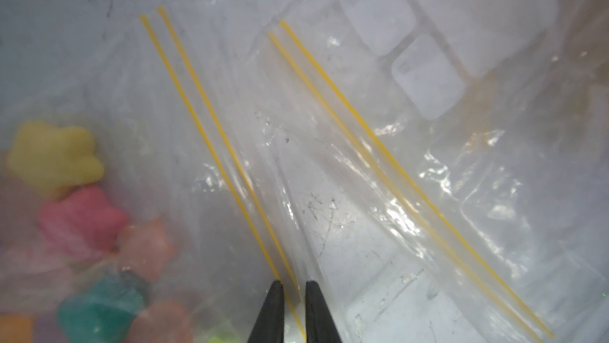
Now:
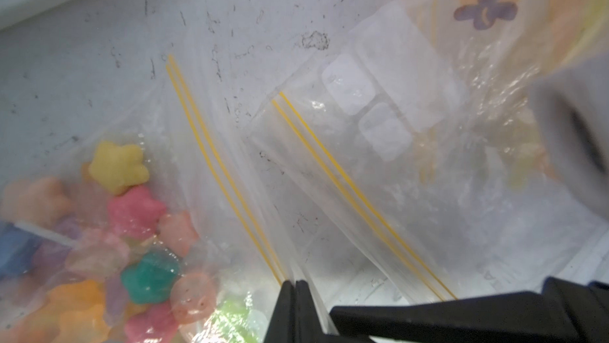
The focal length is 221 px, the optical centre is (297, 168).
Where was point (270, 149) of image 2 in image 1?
[269, 105]
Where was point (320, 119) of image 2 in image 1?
[338, 61]
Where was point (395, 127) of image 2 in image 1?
[442, 71]
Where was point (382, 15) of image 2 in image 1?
out of view
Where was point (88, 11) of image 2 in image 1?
out of view
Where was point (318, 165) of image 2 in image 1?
[336, 127]
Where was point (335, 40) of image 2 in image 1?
out of view
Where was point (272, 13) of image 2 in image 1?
out of view
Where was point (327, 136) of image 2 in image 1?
[347, 86]
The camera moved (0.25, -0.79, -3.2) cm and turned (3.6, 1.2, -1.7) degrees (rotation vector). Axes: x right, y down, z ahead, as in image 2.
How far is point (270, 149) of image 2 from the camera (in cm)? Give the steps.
Match in image 1: (269, 105)
Lens distortion: small
Corrected for the turn = (269, 105) rotated by (-3.6, -1.2, 1.7) degrees = (266, 119)
Shift in y = 119 − 149 = -30 px
Pixels from centre = 119 − 168 = -49 px
Depth = (focal length × move down − pixels from centre × move ahead) / shift = (221 × (-0.79) − (-49) × (-3.2)) / (-30) = (-174.59 − 156.8) / (-30) = -331.39 / (-30) = 11.0 cm
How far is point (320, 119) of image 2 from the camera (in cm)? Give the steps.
Match in image 1: (338, 61)
Lens distortion: small, but non-square pixels can throw off triangulation
Depth ≈ 12.1 cm
